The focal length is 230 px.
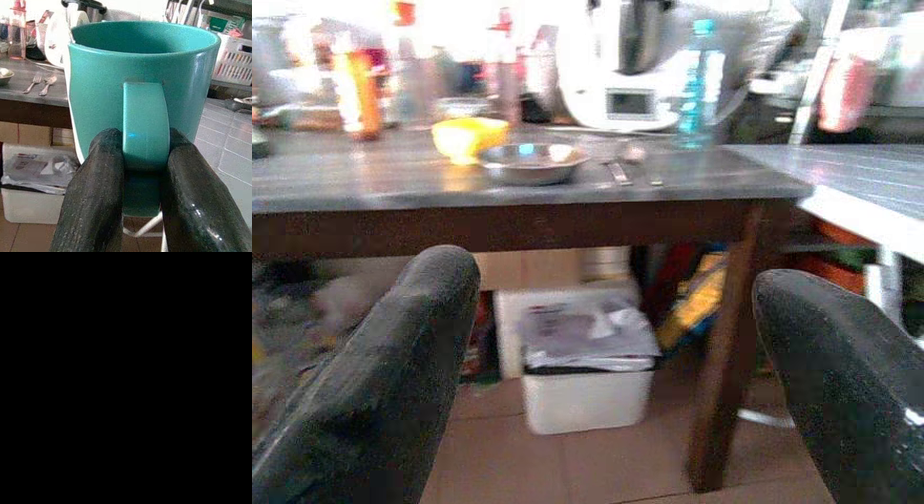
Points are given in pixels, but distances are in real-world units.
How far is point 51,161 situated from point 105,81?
108.0 centimetres

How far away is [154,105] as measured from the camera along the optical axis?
7.8 centimetres

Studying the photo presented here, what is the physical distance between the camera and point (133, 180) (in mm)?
76

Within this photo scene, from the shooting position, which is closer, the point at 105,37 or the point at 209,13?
the point at 105,37

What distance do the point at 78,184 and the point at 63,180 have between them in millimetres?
1020

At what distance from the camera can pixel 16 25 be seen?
972 mm

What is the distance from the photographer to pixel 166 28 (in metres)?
0.155

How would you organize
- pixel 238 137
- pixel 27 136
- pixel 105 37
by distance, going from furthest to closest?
pixel 27 136, pixel 238 137, pixel 105 37

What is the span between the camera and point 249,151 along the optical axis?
51.6 centimetres

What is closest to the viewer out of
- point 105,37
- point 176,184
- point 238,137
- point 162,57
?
point 176,184

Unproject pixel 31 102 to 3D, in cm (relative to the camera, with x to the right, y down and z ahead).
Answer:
(-25.0, -6.4, 58.8)

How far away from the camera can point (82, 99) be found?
104 mm

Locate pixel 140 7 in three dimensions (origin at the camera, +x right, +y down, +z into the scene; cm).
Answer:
(8.0, -63.3, 120.9)

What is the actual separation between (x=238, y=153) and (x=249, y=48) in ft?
2.255

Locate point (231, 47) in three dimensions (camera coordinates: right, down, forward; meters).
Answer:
(0.442, -0.330, 0.964)

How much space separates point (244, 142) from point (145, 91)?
1.852 feet

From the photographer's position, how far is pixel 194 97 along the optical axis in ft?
0.350

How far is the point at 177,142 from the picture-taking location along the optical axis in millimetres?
77

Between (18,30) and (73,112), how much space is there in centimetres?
106.5

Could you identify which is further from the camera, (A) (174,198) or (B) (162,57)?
(B) (162,57)

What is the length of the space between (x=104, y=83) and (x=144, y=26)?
0.086 meters

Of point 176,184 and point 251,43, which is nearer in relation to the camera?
point 176,184

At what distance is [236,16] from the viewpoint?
3.799 feet
